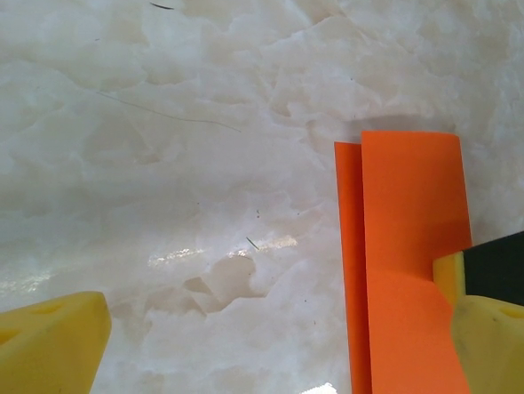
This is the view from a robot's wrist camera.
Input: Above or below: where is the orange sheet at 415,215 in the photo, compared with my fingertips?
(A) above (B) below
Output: (A) above
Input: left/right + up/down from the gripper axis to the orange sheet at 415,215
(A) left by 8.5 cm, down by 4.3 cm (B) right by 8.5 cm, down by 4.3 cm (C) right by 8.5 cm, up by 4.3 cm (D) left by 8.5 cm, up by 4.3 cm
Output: (B) right by 8.5 cm, down by 4.3 cm
